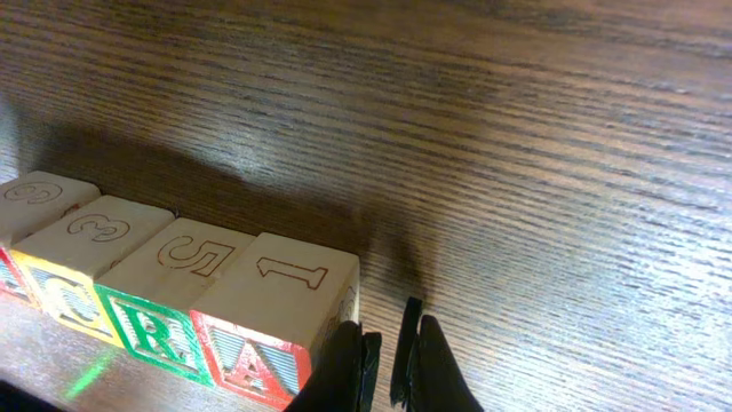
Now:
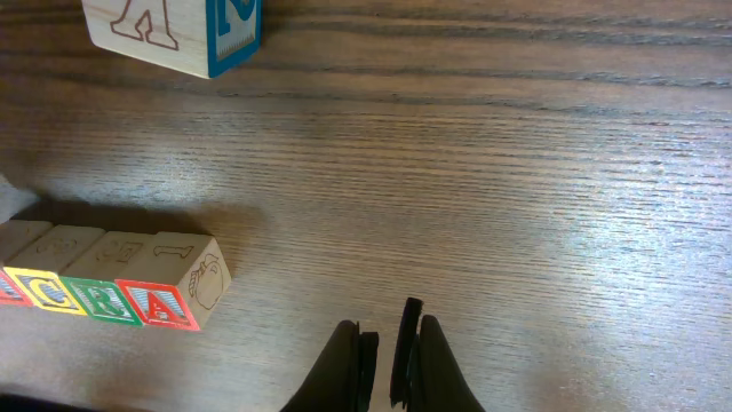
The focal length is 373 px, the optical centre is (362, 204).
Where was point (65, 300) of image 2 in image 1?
[95, 319]
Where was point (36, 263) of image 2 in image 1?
[61, 252]
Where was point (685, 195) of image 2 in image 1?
out of view
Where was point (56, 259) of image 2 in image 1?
[94, 250]
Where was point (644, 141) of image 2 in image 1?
out of view
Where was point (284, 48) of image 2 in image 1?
out of view
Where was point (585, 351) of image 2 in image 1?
out of view
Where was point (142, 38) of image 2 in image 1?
out of view
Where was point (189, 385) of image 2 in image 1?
out of view
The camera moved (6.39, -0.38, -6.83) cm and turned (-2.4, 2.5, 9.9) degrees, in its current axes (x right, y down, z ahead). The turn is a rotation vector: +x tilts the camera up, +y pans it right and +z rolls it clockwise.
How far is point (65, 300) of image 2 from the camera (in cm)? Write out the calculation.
Match in image 1: (95, 319)
Lens distortion: small
Without the rotation = (95, 319) rotated by (2.4, -2.5, -9.9) degrees = (97, 352)
Disparity in y = 352 − 300 = 52 px
Pixels from centre = 352 − 204 = 148 px
Depth = (focal length × move down − pixels from centre × move ahead) ÷ disparity = (373 × (-0.38) − 148 × (-6.83)) ÷ 52 = (-141.74 − (-1010.84)) ÷ 52 = 869.1 ÷ 52 = 16.7 cm
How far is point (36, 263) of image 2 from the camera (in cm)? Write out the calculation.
Match in image 1: (61, 252)
Lens distortion: small
Without the rotation = (61, 252) rotated by (2.4, -2.5, -9.9) degrees = (48, 292)
Disparity in y = 292 − 263 = 29 px
Pixels from centre = 292 − 204 = 88 px
Depth = (focal length × move down − pixels from centre × move ahead) ÷ disparity = (373 × (-0.38) − 88 × (-6.83)) ÷ 29 = (-141.74 − (-601.04)) ÷ 29 = 459.3 ÷ 29 = 15.8 cm
